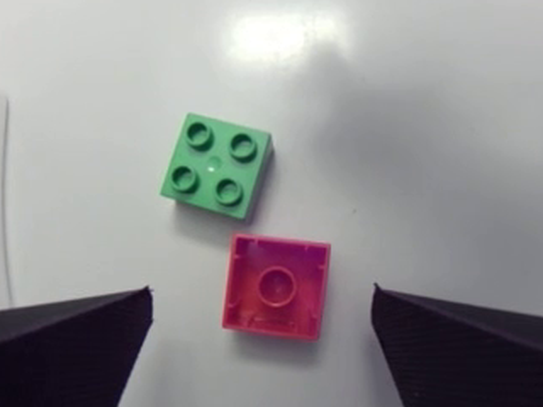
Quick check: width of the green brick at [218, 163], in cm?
That'd be about 3.2 cm.
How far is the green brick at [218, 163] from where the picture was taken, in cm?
Depth: 13.1 cm.
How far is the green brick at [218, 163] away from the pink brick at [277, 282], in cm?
Somewhere around 4.5 cm.
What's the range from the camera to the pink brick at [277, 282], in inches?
I'd estimate 4.9 in.
